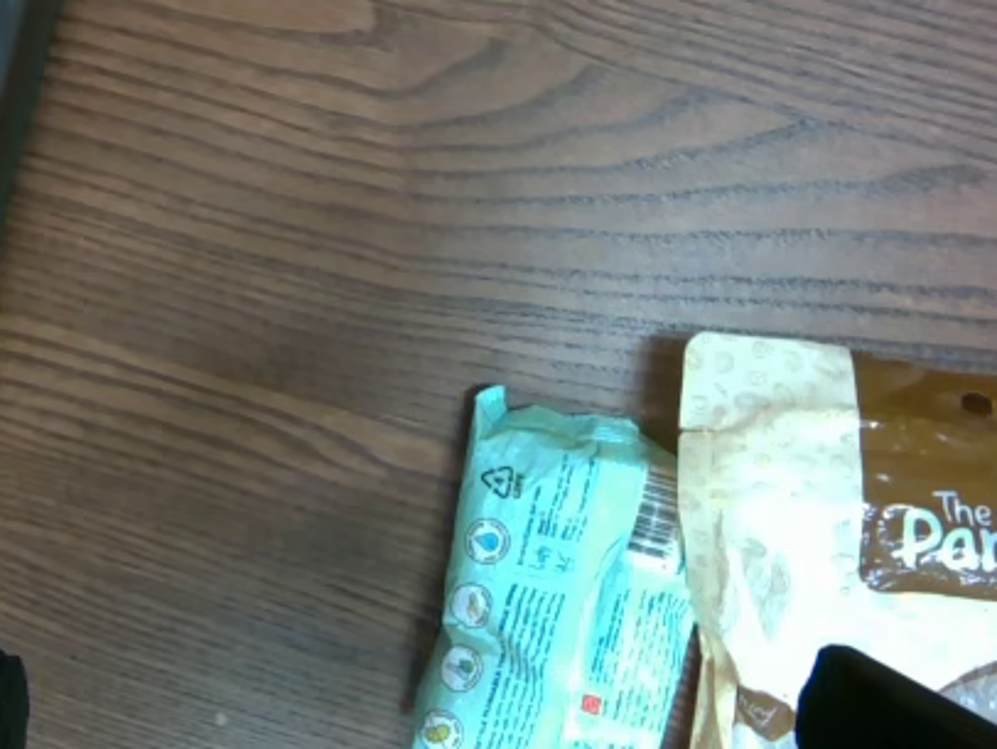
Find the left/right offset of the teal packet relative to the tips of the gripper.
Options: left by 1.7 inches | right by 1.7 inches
right by 1.7 inches

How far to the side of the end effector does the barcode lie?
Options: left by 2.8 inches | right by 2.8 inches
right by 2.8 inches

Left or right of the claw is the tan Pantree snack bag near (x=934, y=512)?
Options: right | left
right

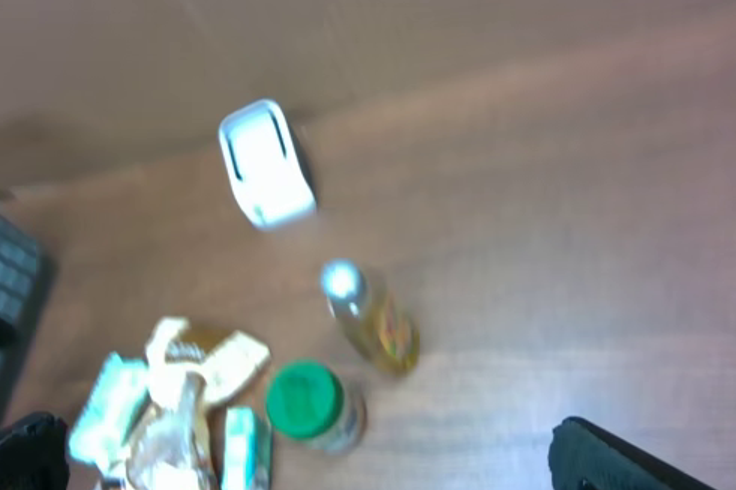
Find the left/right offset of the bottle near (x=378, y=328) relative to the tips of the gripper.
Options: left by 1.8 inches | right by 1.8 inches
right by 1.8 inches

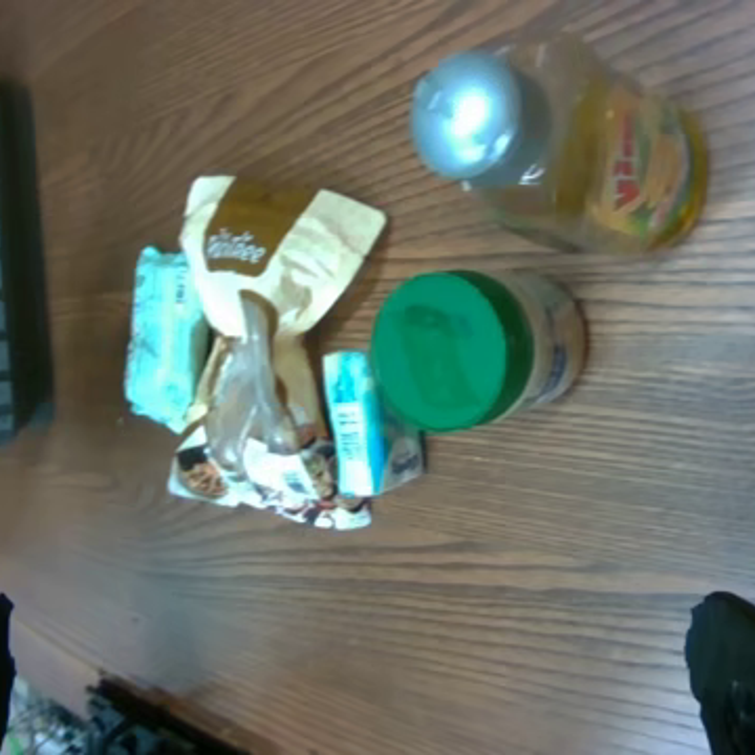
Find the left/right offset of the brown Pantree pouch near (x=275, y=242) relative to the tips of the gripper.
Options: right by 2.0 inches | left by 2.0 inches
left by 2.0 inches

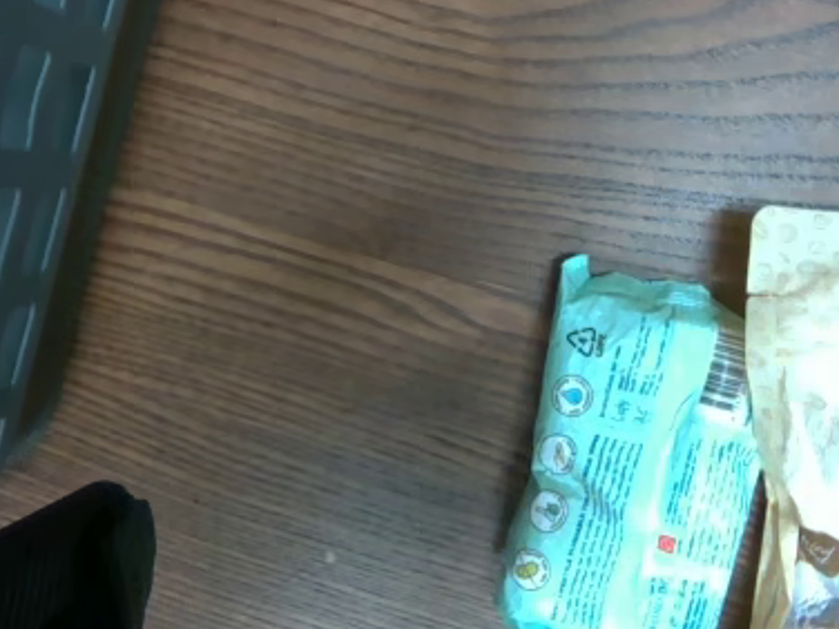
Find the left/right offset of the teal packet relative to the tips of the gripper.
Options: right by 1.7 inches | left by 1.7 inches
right by 1.7 inches

